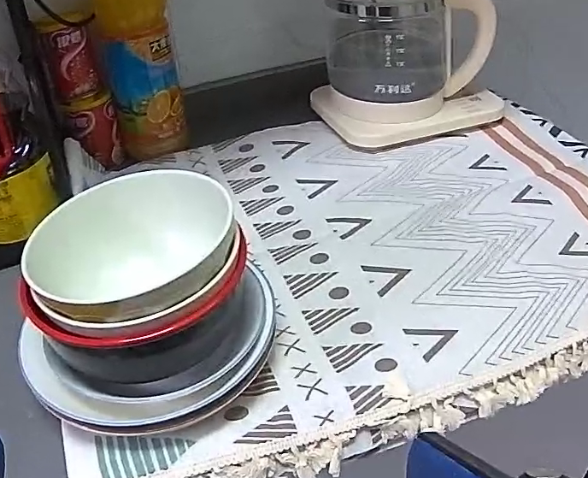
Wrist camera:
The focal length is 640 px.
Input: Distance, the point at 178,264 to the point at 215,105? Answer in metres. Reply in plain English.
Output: The segment joining the point at 178,264 and the point at 215,105 has a length of 0.360 m.
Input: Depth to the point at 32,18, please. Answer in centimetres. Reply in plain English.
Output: From the viewpoint of this photo, the point at 32,18 is 64.6 cm away.
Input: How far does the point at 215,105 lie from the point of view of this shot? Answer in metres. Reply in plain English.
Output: Seen from the camera, the point at 215,105 lies at a depth of 0.783 m.
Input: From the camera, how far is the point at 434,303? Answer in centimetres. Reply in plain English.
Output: The point at 434,303 sits 51.0 cm from the camera.
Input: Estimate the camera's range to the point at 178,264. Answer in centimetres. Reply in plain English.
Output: Seen from the camera, the point at 178,264 lies at a depth of 47.5 cm.
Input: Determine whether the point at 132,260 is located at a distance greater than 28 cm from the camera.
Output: Yes
